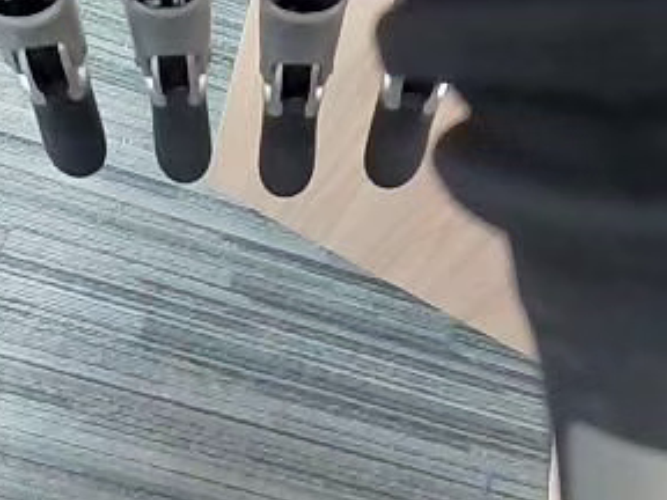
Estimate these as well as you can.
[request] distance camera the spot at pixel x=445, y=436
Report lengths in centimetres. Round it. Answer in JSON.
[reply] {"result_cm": 66}
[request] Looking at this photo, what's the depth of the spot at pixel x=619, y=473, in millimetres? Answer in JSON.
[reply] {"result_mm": 89}
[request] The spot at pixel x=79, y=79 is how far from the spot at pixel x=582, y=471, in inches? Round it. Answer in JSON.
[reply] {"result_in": 5}
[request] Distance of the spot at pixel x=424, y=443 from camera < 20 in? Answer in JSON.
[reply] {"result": false}
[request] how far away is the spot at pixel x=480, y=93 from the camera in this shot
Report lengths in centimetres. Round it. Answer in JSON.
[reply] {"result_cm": 7}
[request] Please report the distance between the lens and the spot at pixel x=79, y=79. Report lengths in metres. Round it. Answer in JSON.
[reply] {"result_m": 0.15}
